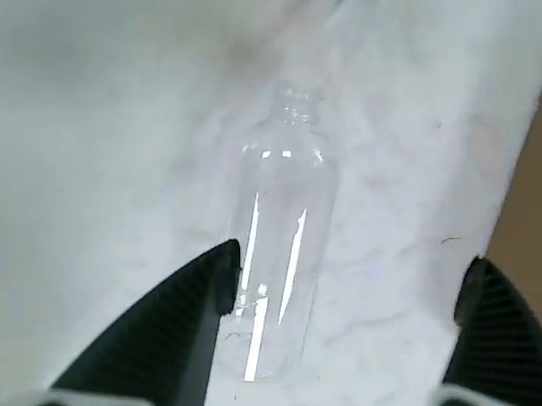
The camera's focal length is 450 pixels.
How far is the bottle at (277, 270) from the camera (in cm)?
21.7
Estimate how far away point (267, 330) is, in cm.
22.1
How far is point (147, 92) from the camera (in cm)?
18.4
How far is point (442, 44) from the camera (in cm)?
19.9
